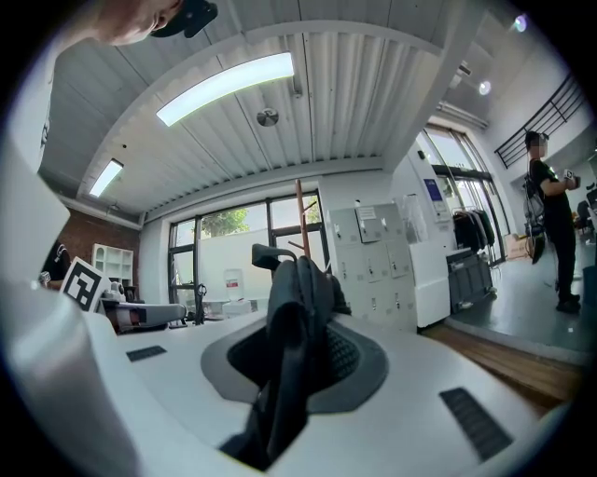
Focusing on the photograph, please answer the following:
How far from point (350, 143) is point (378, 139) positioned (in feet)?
1.55

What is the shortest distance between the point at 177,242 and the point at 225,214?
154.3cm

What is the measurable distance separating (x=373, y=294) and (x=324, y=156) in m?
2.18

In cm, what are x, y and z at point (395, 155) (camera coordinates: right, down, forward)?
(149.9, -134.3, 180.1)

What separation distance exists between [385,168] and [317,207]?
1453 millimetres

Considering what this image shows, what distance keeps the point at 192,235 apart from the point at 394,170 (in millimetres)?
4356

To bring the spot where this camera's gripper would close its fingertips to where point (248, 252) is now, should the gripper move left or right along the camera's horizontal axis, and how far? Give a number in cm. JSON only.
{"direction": "left", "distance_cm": 93.8}

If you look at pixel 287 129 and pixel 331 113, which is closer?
pixel 331 113

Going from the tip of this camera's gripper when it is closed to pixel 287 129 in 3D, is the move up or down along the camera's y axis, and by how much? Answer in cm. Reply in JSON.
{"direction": "up", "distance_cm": 148.7}

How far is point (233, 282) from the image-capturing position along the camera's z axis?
176.7cm

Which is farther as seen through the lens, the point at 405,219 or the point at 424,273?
the point at 405,219

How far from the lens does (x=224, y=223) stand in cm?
266.4

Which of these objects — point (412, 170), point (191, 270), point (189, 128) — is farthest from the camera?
point (191, 270)

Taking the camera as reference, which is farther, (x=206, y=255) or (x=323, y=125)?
(x=206, y=255)

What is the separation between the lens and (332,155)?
6.998 ft

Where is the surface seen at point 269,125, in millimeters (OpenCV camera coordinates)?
(-296, -1069, 1091)

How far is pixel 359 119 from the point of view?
4.834 ft

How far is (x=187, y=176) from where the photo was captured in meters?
1.96

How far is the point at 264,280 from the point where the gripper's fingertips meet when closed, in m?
2.41

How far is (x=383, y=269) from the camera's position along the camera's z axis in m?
1.46

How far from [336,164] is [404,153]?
1.14 meters

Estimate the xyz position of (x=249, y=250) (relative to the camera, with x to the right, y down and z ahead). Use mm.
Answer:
(-929, 197, 2469)

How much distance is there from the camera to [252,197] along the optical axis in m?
2.47

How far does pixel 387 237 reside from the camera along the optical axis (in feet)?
5.02

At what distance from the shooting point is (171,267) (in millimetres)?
2599

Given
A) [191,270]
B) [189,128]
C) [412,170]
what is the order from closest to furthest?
[189,128]
[412,170]
[191,270]

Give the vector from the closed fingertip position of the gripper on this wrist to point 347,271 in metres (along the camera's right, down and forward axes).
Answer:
(0.526, 0.307, 1.397)
